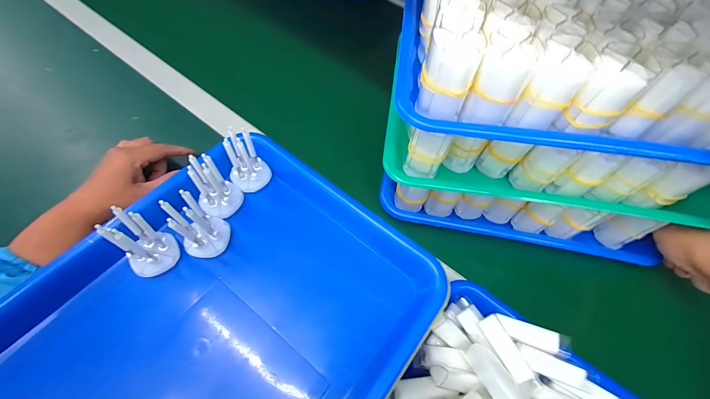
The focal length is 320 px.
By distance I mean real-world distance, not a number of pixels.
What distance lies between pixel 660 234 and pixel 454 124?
273 mm

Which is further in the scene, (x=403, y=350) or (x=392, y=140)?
(x=392, y=140)

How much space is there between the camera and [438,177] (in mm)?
339

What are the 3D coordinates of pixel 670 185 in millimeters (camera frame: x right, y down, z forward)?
(286, -13, 286)

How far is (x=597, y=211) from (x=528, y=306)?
0.752 ft

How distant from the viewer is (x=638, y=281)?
1.301 ft

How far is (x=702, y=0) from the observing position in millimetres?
253

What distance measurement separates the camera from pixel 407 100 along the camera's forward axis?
25.5 cm

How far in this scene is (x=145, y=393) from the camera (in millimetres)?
261

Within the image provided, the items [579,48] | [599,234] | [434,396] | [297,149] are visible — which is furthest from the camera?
[297,149]

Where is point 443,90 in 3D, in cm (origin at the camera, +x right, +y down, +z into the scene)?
(6.4, -7.9, 22.9)

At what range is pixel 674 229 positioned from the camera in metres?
0.323

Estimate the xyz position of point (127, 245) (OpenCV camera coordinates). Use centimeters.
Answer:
(-17.2, 3.5, 23.9)

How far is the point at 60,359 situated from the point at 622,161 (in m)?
0.478

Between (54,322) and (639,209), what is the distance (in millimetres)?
524

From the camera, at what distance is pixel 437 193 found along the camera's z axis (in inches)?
13.91

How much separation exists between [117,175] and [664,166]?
53.3 cm

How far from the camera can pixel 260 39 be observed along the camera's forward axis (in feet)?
2.509

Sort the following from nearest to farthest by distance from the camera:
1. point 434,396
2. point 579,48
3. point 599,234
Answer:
point 579,48
point 434,396
point 599,234

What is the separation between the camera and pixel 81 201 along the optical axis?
335mm

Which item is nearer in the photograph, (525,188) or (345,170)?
(525,188)

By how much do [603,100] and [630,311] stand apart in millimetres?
332
